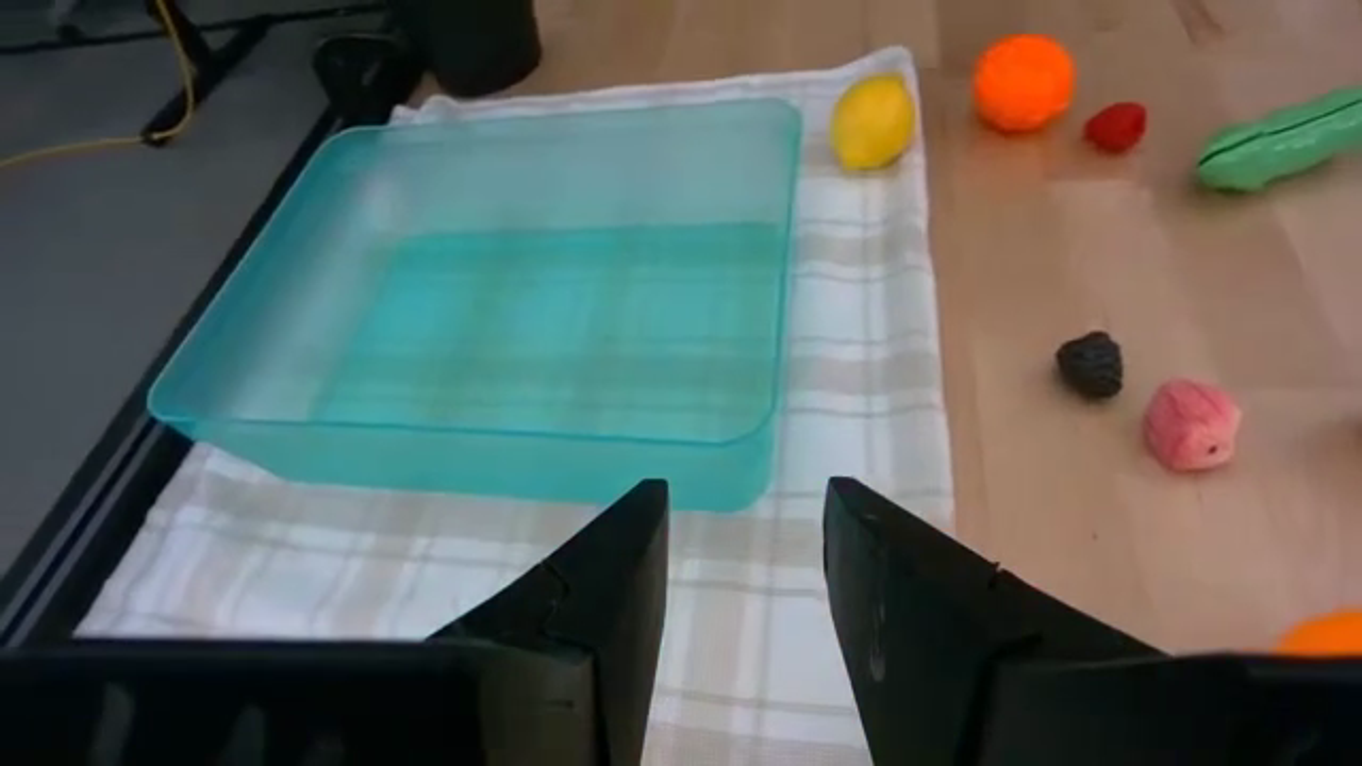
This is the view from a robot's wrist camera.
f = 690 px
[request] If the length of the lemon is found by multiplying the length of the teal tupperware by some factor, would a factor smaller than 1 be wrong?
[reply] no
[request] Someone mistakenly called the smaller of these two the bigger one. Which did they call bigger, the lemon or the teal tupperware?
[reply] the lemon
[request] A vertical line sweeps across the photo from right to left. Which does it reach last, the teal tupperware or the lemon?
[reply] the teal tupperware
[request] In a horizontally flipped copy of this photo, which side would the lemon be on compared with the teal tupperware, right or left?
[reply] left
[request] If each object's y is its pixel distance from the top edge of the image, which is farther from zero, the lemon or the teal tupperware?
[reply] the teal tupperware
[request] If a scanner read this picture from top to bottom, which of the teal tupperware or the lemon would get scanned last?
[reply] the teal tupperware
